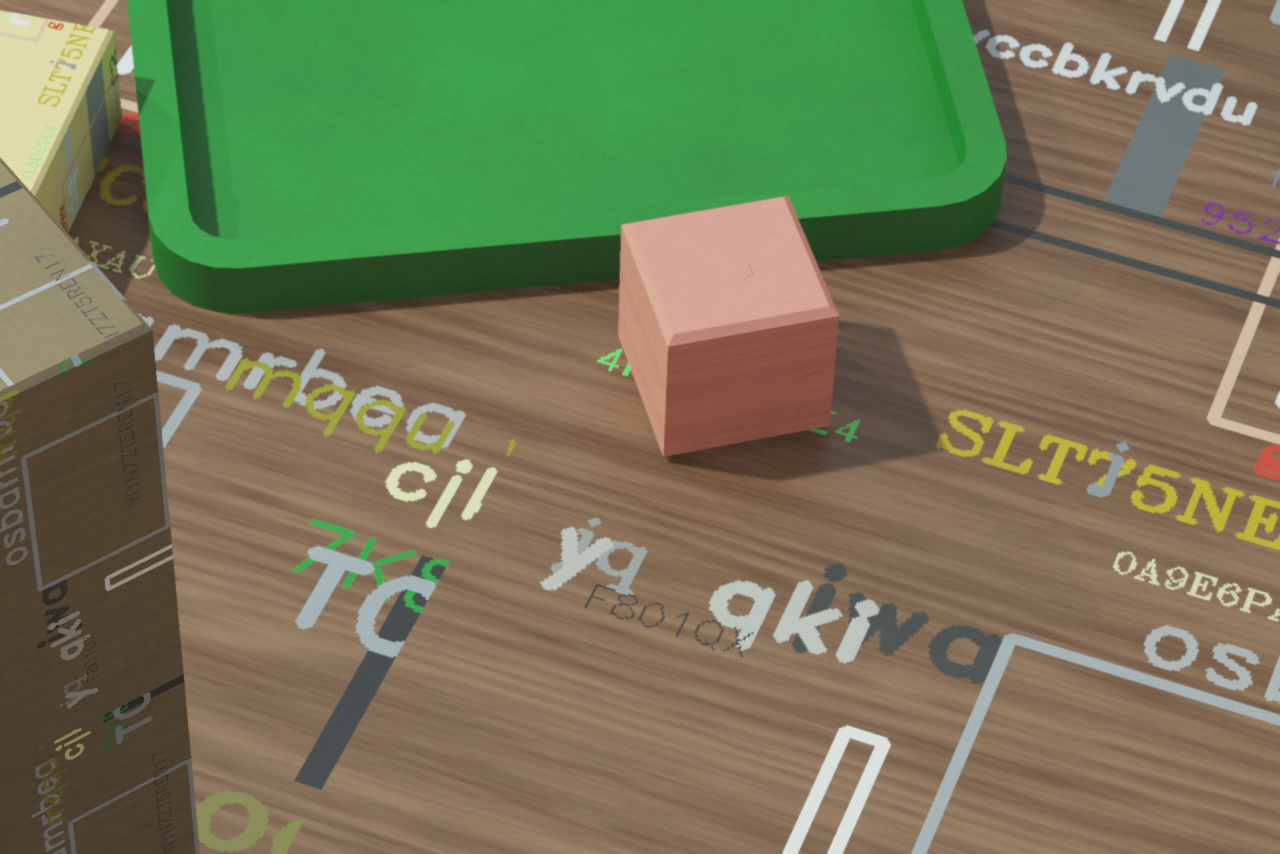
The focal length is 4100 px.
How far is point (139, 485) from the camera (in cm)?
47.6
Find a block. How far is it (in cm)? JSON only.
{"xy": [727, 325], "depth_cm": 67.4}
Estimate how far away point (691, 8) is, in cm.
76.7
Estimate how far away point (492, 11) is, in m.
0.765
